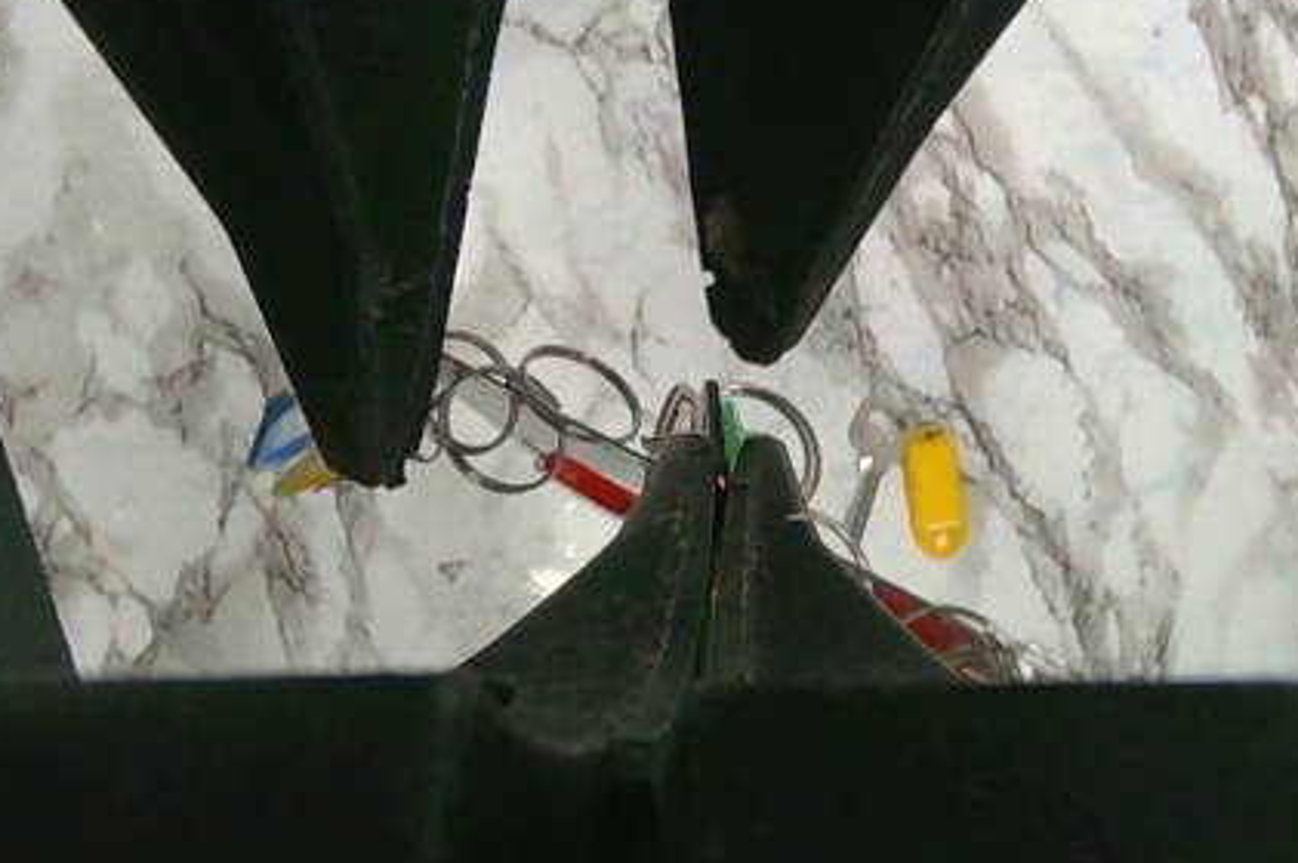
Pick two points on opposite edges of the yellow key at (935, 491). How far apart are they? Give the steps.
Actual size: about 5.0 cm
Opposite edges: (927, 423), (944, 557)
Size in pixels = sqrt((944 - 927)^2 + (557 - 423)^2) = 135 px
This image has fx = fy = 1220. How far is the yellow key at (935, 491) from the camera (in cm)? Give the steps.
Depth = focal length * actual size / size in pixels = 1220 * 5.0 / 135 = 45.2 cm
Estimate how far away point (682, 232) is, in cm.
43.2
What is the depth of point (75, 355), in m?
0.359
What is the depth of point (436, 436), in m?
0.392
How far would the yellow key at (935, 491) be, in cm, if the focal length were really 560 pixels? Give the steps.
Depth = focal length * actual size / size in pixels = 560 * 5.0 / 135 = 20.7 cm
